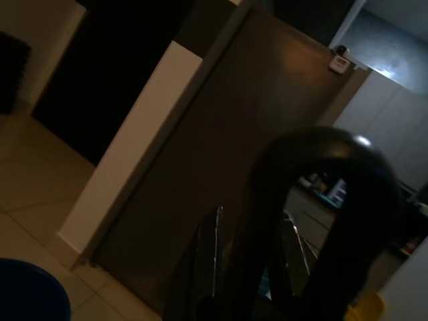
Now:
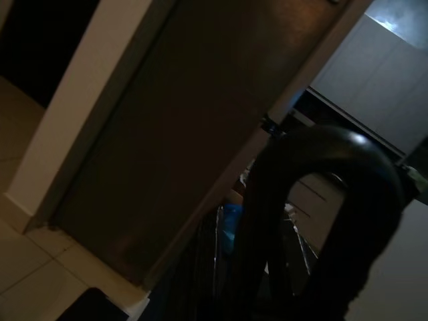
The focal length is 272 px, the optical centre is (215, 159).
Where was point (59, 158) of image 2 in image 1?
[109, 202]
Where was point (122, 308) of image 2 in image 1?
out of view
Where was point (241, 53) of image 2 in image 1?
[266, 112]
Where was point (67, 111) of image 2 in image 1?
[119, 161]
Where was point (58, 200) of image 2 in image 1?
[101, 239]
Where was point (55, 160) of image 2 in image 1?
[105, 203]
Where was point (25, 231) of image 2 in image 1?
[73, 268]
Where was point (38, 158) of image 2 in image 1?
[90, 201]
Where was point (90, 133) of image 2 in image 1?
[135, 179]
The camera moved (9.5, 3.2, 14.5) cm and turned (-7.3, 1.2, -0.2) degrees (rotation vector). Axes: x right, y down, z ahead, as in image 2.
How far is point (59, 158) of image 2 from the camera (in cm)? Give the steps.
Match in image 1: (109, 202)
Lens distortion: small
Without the rotation = (109, 202) rotated by (7.3, -1.2, 0.2) degrees = (104, 167)
Parallax in x = 104 - 59 = 45 px
Pixels from centre = 104 - 215 = -111 px
Depth = (focal length × move right - pixels from centre × move ahead) / parallax = (272 × 9.5 - (-111) × 14.5) / 45 = (2584 - (-1609.5)) / 45 = 4193.5 / 45 = 93.2 cm
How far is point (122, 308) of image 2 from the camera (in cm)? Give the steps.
Match in image 1: out of view, so can't triangulate
Depth by eye ≈ 102.0 cm
